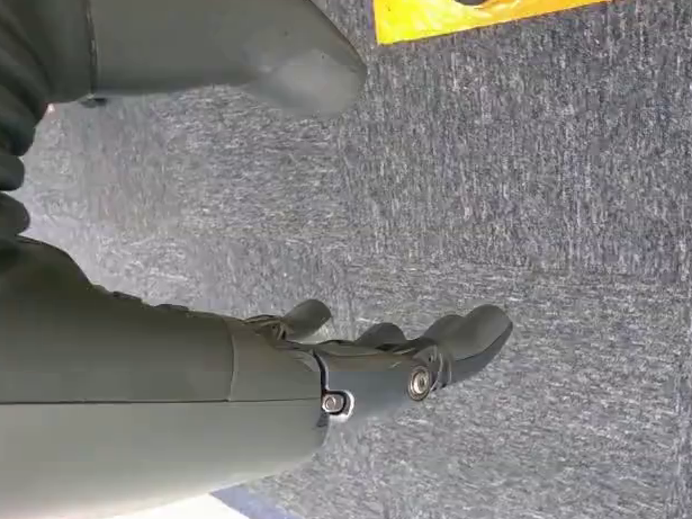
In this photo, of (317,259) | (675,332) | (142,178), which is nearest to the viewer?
(675,332)

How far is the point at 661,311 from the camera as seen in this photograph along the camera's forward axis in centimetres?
54.0

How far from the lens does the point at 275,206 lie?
2.988 feet

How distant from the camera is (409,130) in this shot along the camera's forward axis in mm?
688

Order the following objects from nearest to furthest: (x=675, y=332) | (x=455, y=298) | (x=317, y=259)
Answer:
1. (x=675, y=332)
2. (x=455, y=298)
3. (x=317, y=259)

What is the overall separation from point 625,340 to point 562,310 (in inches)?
3.22

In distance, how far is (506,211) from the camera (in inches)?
24.73

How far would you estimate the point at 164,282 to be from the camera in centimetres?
123.7

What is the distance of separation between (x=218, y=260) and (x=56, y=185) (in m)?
0.751

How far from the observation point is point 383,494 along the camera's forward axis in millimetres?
954

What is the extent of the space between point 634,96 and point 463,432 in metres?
0.550

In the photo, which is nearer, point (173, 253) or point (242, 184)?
point (242, 184)

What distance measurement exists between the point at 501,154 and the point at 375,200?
8.58 inches

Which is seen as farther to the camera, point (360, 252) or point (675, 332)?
point (360, 252)

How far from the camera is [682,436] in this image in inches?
22.20

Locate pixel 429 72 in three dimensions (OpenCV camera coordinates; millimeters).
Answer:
(111, -248, 644)

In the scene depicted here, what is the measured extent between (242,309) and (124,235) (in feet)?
1.498

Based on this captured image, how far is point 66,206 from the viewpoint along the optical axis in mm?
1482

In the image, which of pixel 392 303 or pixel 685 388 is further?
pixel 392 303

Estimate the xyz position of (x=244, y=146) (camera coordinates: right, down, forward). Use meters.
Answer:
(-0.186, -0.208, 0.916)

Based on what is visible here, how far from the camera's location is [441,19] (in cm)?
61.3

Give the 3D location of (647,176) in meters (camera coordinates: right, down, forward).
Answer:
(0.330, -0.091, 0.512)

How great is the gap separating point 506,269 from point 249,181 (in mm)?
518
